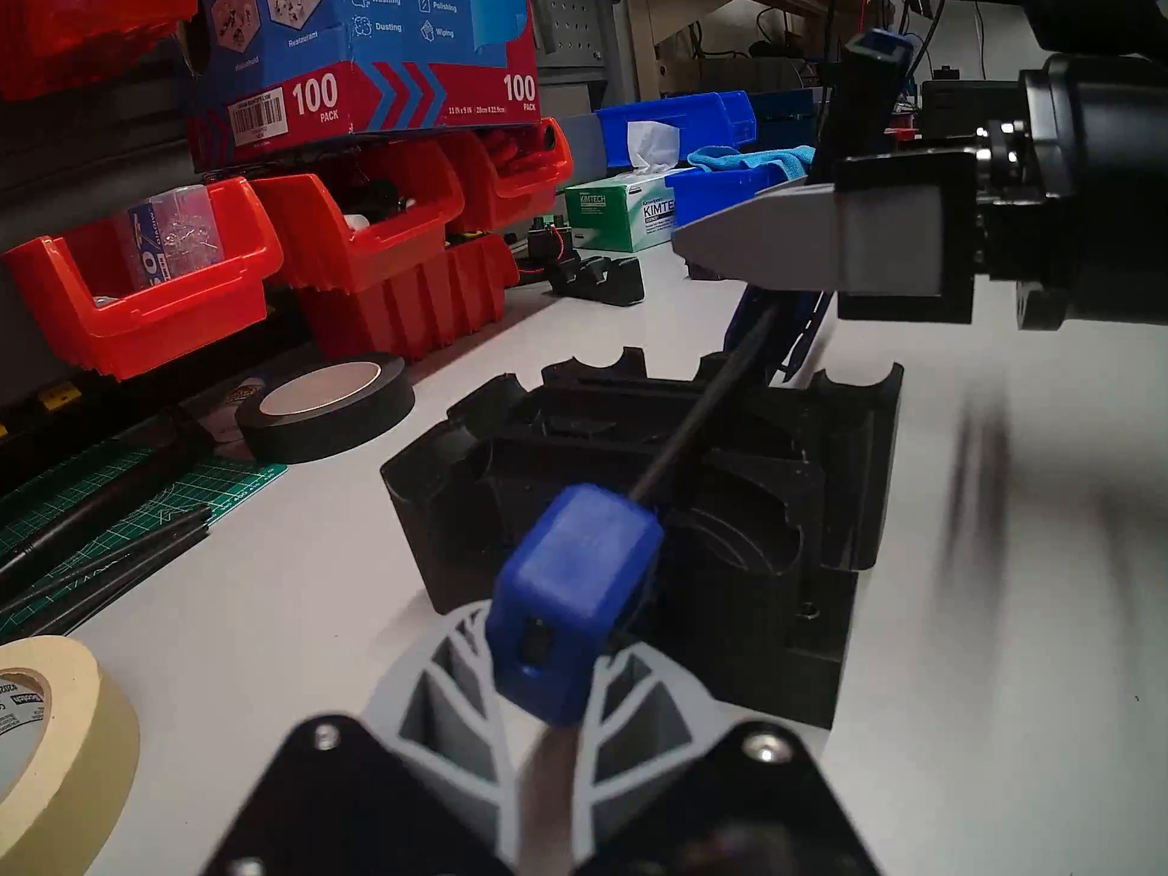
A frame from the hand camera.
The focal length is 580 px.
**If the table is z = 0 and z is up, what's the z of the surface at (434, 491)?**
Its height is 2.1 inches.

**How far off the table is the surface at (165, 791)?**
It's 0.0 inches up.

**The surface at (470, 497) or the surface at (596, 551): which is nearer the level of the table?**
The surface at (470, 497) is lower.

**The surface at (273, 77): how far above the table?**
It's 8.0 inches up.

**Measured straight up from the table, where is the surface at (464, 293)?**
It's 1.4 inches up.

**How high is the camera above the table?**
It's 5.4 inches up.

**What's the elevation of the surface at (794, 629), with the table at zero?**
Its height is 1.0 inches.

